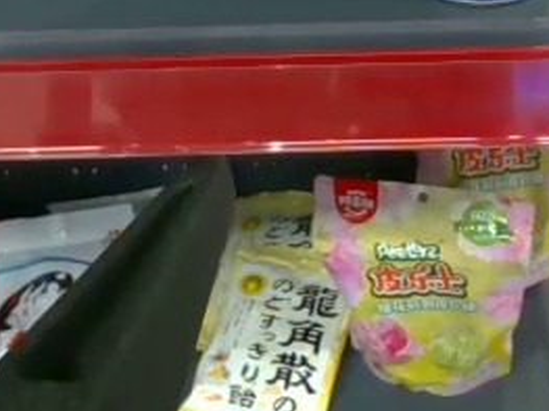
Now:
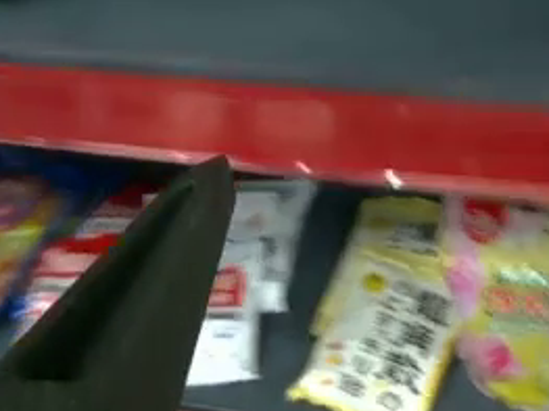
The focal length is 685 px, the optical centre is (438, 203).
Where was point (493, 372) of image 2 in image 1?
[390, 356]
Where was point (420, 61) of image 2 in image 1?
[241, 12]
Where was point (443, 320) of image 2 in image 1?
[330, 311]
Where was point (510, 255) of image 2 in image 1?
[388, 231]
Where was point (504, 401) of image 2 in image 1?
[404, 384]
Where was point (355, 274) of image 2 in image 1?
[233, 278]
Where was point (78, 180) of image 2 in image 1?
out of view
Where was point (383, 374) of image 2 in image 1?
[274, 379]
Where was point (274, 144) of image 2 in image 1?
[79, 127]
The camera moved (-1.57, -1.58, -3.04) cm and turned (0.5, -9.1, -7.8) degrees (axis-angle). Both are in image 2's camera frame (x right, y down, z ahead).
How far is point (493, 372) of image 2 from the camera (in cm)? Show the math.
Match in image 1: (390, 356)
Lens distortion: small
Corrected for the turn = (390, 356) rotated by (-0.5, 9.1, 7.8) degrees = (478, 362)
Shift in x = 478 - 493 = -15 px
Pixels from centre = 478 - 438 = 40 px
Depth = (focal length * move right - pixels from centre * move ahead) / shift = (685 * (-1.57) - 40 * (-3.04)) / (-15) = (-1075.45 - (-121.6)) / (-15) = -953.85 / (-15) = 63.6 cm
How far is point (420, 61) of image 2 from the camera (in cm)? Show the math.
Match in image 1: (241, 12)
Lens distortion: small
Corrected for the turn = (241, 12) rotated by (-0.5, 9.1, 7.8) degrees = (381, 7)
Shift in y = 7 - 61 = -54 px
Pixels from centre = 7 - 203 = -196 px
Depth = (focal length * move down - pixels from centre * move ahead) / shift = (685 * (-1.58) - (-196) * (-3.04)) / (-54) = (-1082.3 - 595.84) / (-54) = -1678.14 / (-54) = 31.1 cm
